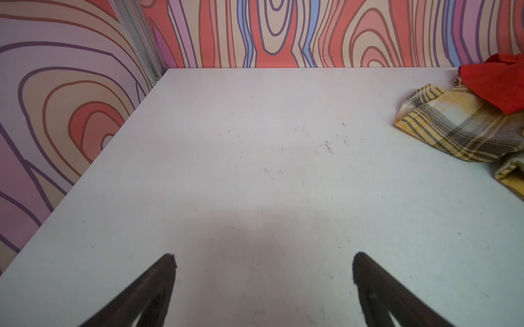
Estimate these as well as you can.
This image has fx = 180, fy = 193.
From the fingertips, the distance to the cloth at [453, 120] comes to 12.0 in.
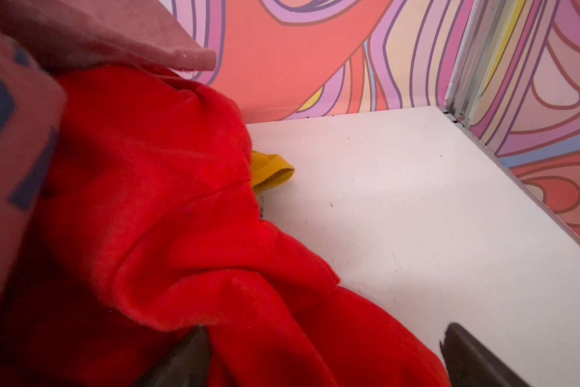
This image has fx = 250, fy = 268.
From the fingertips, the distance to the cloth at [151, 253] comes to 2.6 in.
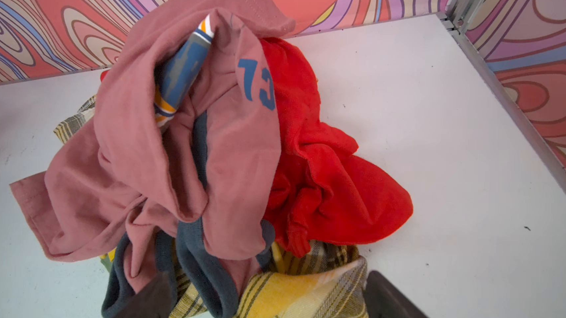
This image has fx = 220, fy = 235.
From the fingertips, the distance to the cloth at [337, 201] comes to 5.7 in.
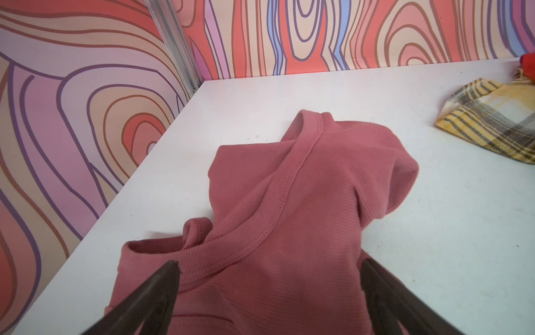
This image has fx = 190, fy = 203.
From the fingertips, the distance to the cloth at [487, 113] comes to 11.7 in.
